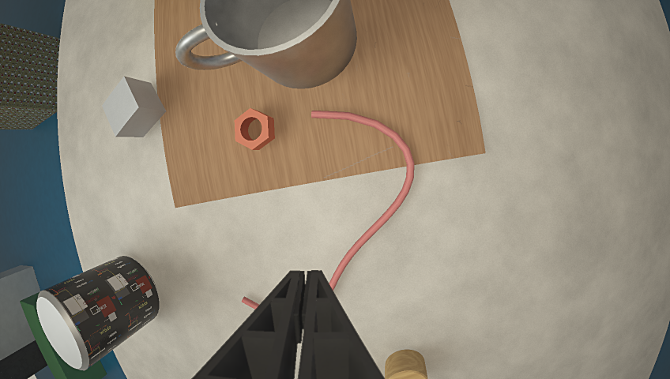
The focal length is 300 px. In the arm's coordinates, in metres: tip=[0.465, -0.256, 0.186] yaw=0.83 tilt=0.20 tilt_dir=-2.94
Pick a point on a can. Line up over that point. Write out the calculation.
Can: pixel (97, 310)
Going straight down, the gripper lands at: (338, 224)
Offset right in the image: about -0.181 m
Offset up in the image: about -0.061 m
Image right, in the arm's axes = (cos(yaw), sin(yaw)) = (cos(0.83), sin(0.83)) = (0.675, 0.738)
Image up, in the arm's axes = (-sin(yaw), cos(yaw)) = (-0.738, 0.675)
Move = offset right * image right + offset up * image up = -0.181 * (0.675, 0.738) + (-0.061) * (-0.738, 0.675) = (-0.077, -0.175) m
New position = tip + move = (0.465, -0.256) + (-0.077, -0.175) = (0.388, -0.431) m
Distance to move = sqrt((-0.077)^2 + (-0.175)^2) = 0.191 m
Lined up before moving (within 0.02 m)? 0.191 >= 0.02, so no
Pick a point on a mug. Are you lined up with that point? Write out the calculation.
Mug: pixel (272, 29)
Going straight down, the gripper lands at: (338, 224)
Offset right in the image: about -0.047 m
Offset up in the image: about 0.147 m
Image right, in the arm's axes = (cos(yaw), sin(yaw)) = (cos(0.83), sin(0.83)) = (0.675, 0.738)
Image up, in the arm's axes = (-sin(yaw), cos(yaw)) = (-0.738, 0.675)
Move = offset right * image right + offset up * image up = -0.047 * (0.675, 0.738) + 0.147 * (-0.738, 0.675) = (-0.140, 0.065) m
New position = tip + move = (0.465, -0.256) + (-0.140, 0.065) = (0.325, -0.191) m
Distance to move = sqrt((-0.140)^2 + 0.065^2) = 0.154 m
Lined up (within 0.02 m)? 0.154 >= 0.02, so no
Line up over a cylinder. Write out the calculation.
Cylinder: pixel (405, 365)
Going straight down, the gripper lands at: (338, 224)
Offset right in the image: about 0.054 m
Offset up in the image: about -0.108 m
Image right, in the arm's axes = (cos(yaw), sin(yaw)) = (cos(0.83), sin(0.83)) = (0.675, 0.738)
Image up, in the arm's axes = (-sin(yaw), cos(yaw)) = (-0.738, 0.675)
Move = offset right * image right + offset up * image up = 0.054 * (0.675, 0.738) + (-0.108) * (-0.738, 0.675) = (0.116, -0.033) m
New position = tip + move = (0.465, -0.256) + (0.116, -0.033) = (0.581, -0.289) m
Distance to move = sqrt(0.116^2 + (-0.033)^2) = 0.121 m
Lined up before moving (within 0.02 m)? 0.121 >= 0.02, so no
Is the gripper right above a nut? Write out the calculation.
Nut: pixel (244, 126)
Going straight down, the gripper lands at: (338, 224)
Offset right in the image: about -0.067 m
Offset up in the image: about 0.073 m
Image right, in the arm's axes = (cos(yaw), sin(yaw)) = (cos(0.83), sin(0.83)) = (0.675, 0.738)
Image up, in the arm's axes = (-sin(yaw), cos(yaw)) = (-0.738, 0.675)
Move = offset right * image right + offset up * image up = -0.067 * (0.675, 0.738) + 0.073 * (-0.738, 0.675) = (-0.099, 0.000) m
New position = tip + move = (0.465, -0.256) + (-0.099, 0.000) = (0.366, -0.256) m
Distance to move = sqrt((-0.099)^2 + 0.000^2) = 0.099 m
Lined up (within 0.02 m)? 0.099 >= 0.02, so no
